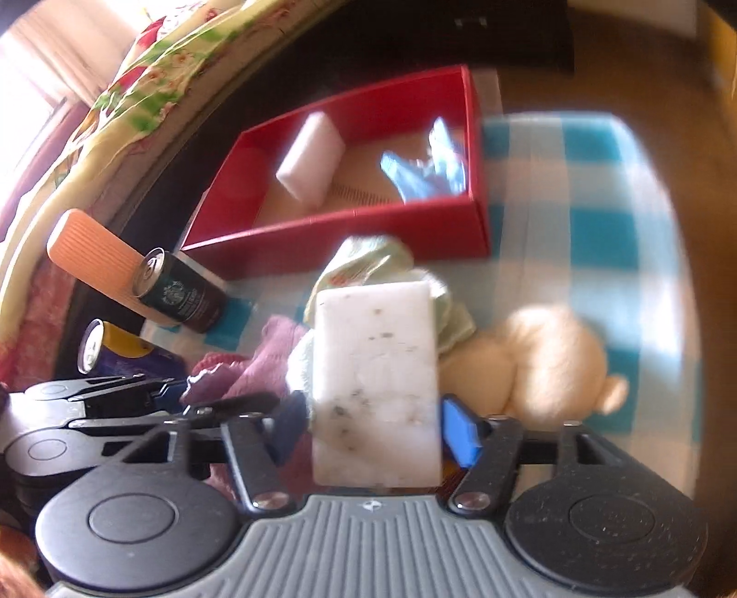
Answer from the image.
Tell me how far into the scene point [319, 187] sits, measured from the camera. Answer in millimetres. Close to 331 millimetres.
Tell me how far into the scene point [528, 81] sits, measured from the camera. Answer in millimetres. 677 millimetres.
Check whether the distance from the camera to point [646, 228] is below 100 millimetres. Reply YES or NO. NO.
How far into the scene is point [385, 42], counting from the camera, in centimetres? It's roughly 80.5 centimetres from the lens.
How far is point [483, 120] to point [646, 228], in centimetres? I get 20.2 centimetres.
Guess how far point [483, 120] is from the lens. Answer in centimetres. The depth is 30.6 centimetres.
